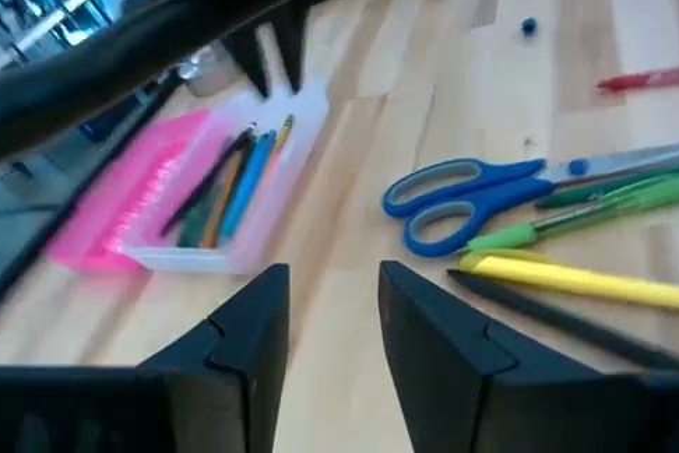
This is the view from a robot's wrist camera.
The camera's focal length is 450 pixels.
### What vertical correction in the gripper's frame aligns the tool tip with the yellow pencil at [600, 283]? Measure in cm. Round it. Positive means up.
-5

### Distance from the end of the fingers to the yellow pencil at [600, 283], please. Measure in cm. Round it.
17

